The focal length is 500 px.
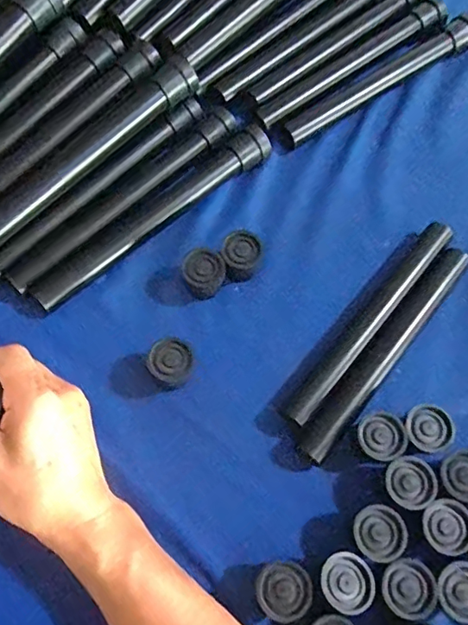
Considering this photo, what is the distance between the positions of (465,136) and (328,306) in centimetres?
23.7

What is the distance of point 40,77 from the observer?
45.2cm

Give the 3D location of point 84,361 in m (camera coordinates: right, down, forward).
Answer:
(-0.120, 0.039, 0.401)

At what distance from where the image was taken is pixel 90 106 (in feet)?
1.445

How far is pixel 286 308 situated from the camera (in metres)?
0.436

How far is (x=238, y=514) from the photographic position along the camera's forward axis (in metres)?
0.371

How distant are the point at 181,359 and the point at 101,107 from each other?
0.236 metres

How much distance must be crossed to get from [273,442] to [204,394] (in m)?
0.066

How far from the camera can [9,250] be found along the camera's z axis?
0.415 m

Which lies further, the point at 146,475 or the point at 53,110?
the point at 53,110

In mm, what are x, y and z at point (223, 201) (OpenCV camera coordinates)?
(-10, -101, 463)

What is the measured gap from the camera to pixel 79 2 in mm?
471

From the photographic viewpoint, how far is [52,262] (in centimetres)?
41.7

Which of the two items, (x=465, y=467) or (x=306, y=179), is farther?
(x=306, y=179)

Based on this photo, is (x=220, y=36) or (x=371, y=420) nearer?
(x=371, y=420)

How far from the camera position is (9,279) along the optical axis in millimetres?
415

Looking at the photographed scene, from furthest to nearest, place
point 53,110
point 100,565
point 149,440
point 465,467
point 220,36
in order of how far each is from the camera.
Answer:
point 220,36 > point 53,110 > point 149,440 > point 465,467 > point 100,565

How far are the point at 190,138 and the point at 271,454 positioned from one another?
289mm

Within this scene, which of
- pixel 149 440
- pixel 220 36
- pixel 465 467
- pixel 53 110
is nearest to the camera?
pixel 465 467

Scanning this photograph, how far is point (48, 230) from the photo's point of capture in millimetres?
428

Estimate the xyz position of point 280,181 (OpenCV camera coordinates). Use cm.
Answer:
(4.3, -12.3, 47.7)

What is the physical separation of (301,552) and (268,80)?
42.6 cm

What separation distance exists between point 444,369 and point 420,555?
0.151 meters
